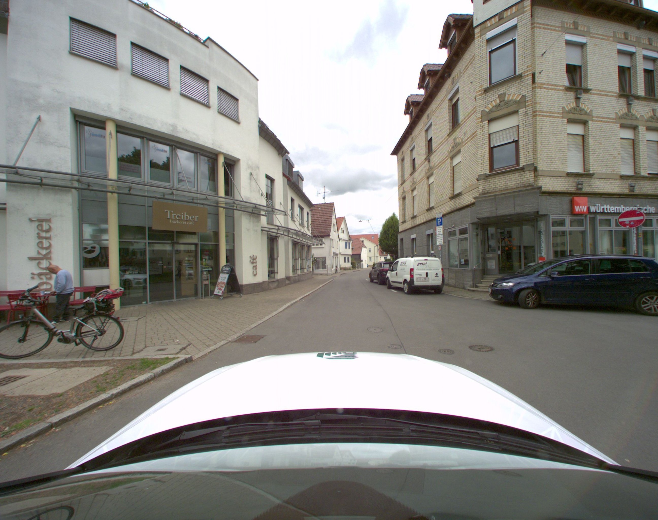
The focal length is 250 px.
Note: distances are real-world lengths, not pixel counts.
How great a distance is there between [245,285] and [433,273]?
8660mm

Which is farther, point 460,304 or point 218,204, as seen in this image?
point 218,204

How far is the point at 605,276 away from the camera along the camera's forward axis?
6769 mm

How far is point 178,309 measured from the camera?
824 cm

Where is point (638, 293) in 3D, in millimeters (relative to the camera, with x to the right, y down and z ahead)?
(8026, 909, 6488)

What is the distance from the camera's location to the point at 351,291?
12569 mm

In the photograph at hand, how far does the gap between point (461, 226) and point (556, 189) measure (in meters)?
3.63

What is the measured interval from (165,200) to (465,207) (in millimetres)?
12858

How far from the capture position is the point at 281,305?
848 cm

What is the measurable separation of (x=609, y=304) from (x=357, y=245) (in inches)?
2367

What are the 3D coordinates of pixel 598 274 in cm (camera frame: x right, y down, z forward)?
(735, 45, 683)

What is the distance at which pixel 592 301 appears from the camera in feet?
22.5

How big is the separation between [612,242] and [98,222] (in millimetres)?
20578

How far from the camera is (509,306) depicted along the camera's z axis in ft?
25.3

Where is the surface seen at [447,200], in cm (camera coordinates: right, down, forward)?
(635, -320, 1373)

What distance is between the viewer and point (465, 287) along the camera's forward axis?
11969 mm

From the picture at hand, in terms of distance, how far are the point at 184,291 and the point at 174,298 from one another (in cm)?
98

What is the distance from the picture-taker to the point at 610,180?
1031 centimetres

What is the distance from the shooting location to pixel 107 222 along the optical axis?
8.23 m

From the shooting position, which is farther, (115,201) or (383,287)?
(383,287)

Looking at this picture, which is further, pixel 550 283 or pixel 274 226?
pixel 274 226

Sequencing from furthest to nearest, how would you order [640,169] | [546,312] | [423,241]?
[423,241] > [640,169] > [546,312]

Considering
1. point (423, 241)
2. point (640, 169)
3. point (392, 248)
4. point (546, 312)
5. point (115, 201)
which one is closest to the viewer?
point (546, 312)
